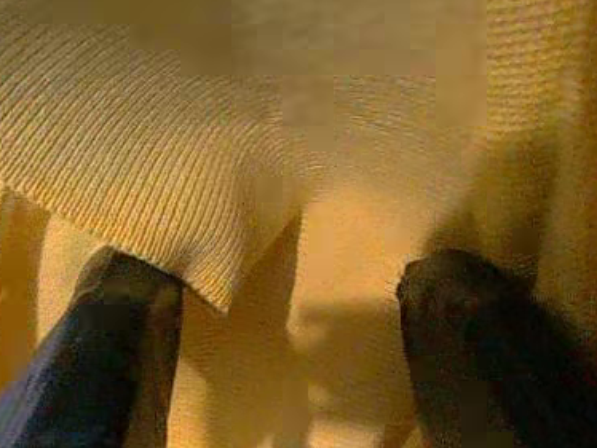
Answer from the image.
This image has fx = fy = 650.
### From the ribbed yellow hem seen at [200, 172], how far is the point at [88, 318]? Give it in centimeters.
around 2.3 cm

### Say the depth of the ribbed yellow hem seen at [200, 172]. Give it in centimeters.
around 8.1 cm

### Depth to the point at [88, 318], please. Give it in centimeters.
around 6.9 cm

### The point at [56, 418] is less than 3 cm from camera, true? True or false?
false

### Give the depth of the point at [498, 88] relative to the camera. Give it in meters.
around 0.078 m

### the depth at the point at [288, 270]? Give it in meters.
around 0.103 m

